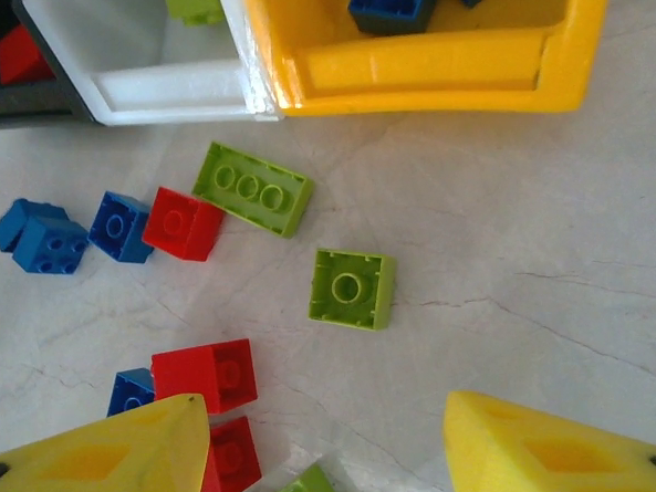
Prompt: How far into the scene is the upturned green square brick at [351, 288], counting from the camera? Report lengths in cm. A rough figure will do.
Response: It's roughly 19 cm from the lens.

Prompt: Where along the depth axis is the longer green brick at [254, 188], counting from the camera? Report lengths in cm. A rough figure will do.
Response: Approximately 23 cm.

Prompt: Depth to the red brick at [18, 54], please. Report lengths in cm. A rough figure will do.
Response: Maybe 28 cm.

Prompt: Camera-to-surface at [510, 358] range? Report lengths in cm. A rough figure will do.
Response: Close to 18 cm.

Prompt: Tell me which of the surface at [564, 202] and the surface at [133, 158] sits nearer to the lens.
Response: It's the surface at [564, 202].

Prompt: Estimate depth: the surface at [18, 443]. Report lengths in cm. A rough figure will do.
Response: It's about 29 cm away.

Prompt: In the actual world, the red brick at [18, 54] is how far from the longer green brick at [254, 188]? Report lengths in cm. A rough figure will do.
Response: About 20 cm apart.

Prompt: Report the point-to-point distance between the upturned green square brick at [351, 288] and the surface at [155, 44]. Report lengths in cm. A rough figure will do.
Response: roughly 20 cm

